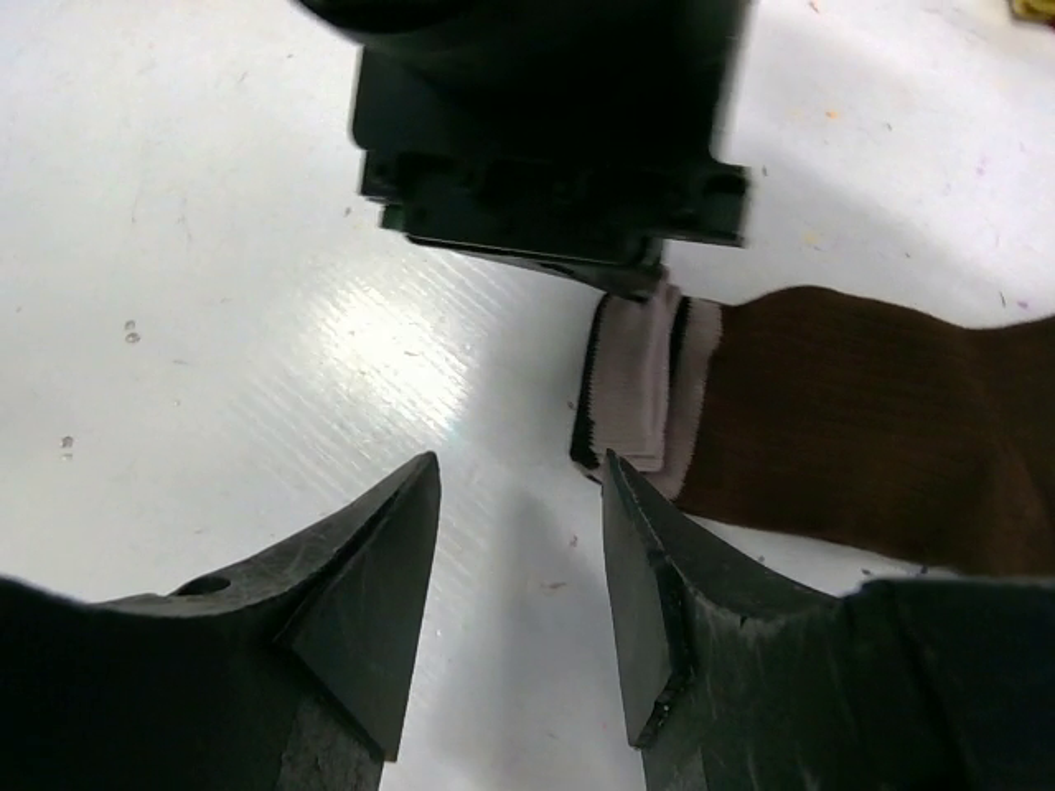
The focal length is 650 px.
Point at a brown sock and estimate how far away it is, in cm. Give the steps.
Position in the image: (866, 424)
Endpoints: (845, 543), (876, 303)
Size in the image = √((876 − 845)² + (543 − 303)²) = 242 px
Real size ≈ 7.8 cm
Distance = focal length × real size / size in the image = 650 × 7.8 / 242 = 21.0 cm
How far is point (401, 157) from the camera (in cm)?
12.9
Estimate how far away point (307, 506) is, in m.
0.199
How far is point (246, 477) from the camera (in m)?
0.202
